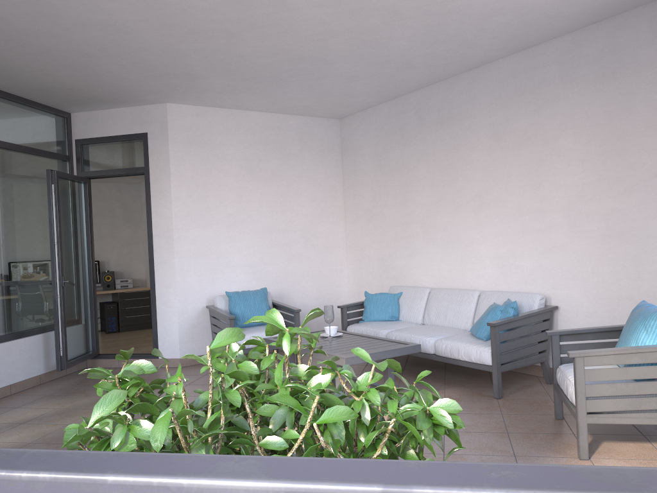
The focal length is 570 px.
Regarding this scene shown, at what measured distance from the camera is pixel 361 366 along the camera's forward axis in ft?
19.1

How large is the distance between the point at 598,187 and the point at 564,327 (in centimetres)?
121

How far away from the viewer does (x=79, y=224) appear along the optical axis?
246 inches

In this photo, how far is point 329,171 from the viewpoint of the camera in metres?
7.37

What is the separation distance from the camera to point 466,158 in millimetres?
5661

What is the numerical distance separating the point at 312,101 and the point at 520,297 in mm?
3192

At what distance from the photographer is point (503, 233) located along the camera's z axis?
17.5 feet

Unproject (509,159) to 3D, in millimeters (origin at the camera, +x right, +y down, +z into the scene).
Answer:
(1664, -798, 5223)

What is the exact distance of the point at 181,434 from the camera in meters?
0.74

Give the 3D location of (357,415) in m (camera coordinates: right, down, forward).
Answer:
(0.04, 0.25, 0.83)

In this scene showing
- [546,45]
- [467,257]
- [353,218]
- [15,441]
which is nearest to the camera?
[15,441]

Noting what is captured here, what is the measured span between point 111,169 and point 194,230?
1171 mm

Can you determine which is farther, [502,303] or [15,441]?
[502,303]

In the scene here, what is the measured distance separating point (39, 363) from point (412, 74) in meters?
4.72

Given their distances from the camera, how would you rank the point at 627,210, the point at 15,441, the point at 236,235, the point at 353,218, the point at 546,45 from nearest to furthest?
the point at 15,441 < the point at 627,210 < the point at 546,45 < the point at 236,235 < the point at 353,218

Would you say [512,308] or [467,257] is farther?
[467,257]

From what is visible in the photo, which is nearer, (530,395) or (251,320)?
(251,320)

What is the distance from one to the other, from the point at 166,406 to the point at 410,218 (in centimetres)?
559

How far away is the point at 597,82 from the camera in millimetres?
4489

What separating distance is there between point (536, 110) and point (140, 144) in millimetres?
4134

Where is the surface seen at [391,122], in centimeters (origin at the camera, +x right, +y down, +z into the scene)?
(73, -143, 661)

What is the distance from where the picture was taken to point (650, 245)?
4.19 metres

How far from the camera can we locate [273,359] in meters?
0.91
